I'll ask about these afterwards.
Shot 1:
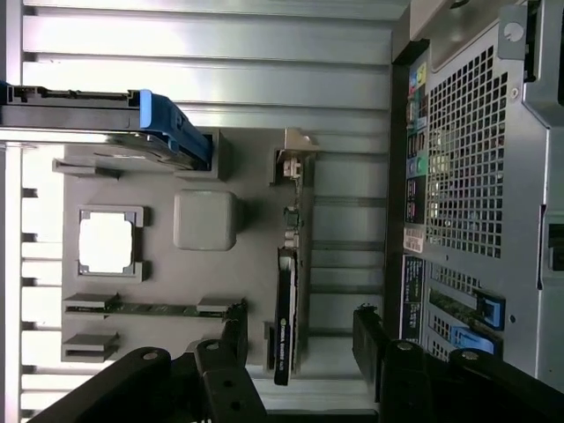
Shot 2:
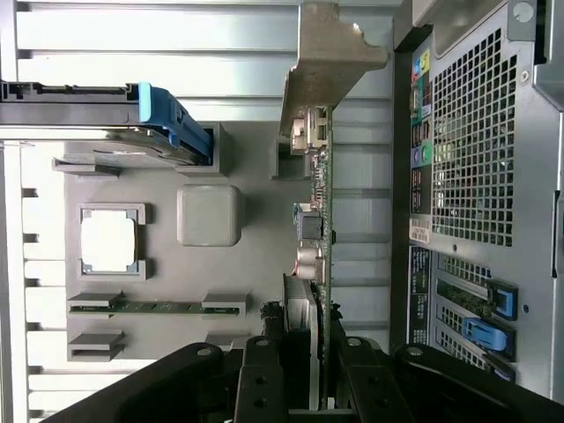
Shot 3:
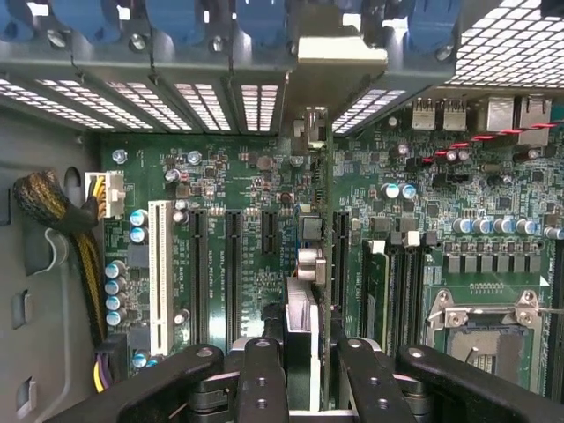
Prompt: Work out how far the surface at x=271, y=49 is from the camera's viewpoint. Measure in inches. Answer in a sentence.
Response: The depth is 3.6 inches.

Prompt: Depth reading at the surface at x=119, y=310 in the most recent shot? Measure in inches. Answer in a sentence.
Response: It's 7.7 inches away.

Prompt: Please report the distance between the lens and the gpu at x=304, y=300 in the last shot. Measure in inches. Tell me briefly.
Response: Roughly 5.1 inches.

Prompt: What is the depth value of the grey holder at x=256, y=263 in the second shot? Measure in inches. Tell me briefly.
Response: Around 11.9 inches.

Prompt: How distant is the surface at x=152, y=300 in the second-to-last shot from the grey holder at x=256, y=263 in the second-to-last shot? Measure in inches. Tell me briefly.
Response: 3.8 inches or so.

